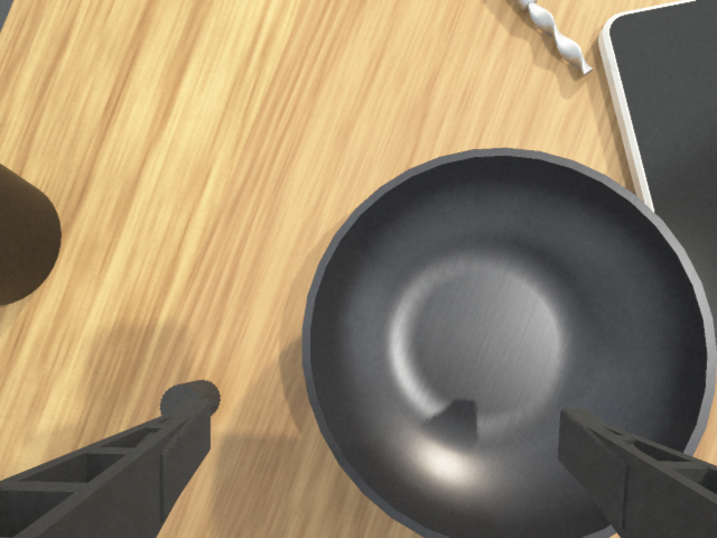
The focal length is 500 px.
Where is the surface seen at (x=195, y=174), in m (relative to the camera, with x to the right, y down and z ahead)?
(-0.074, -0.043, 0.226)

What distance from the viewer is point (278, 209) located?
220 millimetres

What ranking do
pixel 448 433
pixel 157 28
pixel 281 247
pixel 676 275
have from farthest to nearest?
pixel 157 28
pixel 281 247
pixel 448 433
pixel 676 275

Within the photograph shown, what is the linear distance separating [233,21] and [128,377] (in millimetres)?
170

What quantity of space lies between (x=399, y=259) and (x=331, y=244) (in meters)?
0.035

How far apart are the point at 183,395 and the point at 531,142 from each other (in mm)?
177

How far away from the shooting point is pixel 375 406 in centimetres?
19.3

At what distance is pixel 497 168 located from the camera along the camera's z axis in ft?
0.607

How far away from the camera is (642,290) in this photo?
183mm

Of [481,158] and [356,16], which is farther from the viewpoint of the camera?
[356,16]

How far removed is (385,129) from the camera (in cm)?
22.1

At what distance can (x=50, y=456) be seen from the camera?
0.704 ft

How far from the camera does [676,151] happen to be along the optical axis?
0.200 meters

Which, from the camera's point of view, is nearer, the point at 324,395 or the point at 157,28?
the point at 324,395

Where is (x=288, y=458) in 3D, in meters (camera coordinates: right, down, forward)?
(-0.029, 0.079, 0.205)

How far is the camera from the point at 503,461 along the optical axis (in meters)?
0.190

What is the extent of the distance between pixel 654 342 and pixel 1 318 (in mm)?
273
